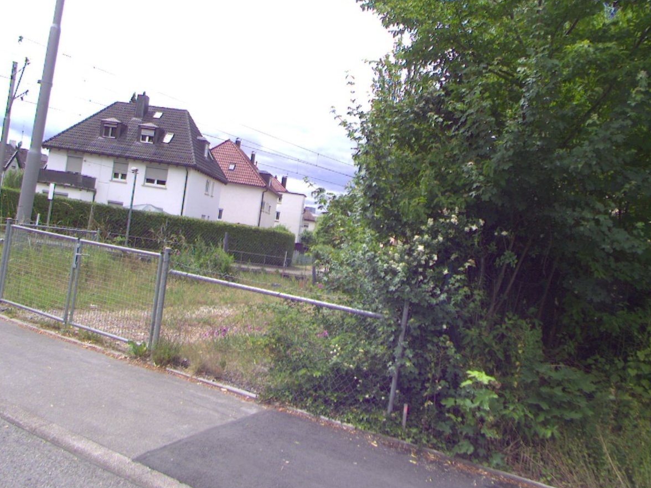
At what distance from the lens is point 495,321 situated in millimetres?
4831

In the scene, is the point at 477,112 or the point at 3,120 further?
the point at 3,120

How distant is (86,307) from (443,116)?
605cm

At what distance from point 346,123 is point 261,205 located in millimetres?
51197

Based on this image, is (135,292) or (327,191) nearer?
(327,191)

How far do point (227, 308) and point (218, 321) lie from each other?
6.99ft

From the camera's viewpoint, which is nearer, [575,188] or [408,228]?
[575,188]

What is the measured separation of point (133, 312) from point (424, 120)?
5.51 metres

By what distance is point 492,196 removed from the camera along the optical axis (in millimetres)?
4190

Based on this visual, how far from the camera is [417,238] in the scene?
4502 mm

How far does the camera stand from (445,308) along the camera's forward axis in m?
4.42

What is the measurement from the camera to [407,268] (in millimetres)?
4200

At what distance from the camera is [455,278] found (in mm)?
4719

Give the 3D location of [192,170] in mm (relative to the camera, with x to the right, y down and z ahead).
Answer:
(-9842, -5263, 39920)

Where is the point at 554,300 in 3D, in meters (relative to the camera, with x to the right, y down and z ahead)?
(2.30, 0.54, 5.66)

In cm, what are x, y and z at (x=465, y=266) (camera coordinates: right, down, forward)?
(119, 19, 477)

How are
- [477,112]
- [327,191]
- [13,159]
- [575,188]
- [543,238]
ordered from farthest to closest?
[13,159] > [327,191] > [543,238] > [575,188] > [477,112]

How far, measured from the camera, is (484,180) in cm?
406

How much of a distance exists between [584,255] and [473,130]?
1387mm

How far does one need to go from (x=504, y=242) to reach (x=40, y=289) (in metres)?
7.28

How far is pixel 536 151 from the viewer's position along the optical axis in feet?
14.0

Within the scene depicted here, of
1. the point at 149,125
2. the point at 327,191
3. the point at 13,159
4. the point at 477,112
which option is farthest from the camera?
the point at 13,159

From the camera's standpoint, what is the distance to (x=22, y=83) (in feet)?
54.4
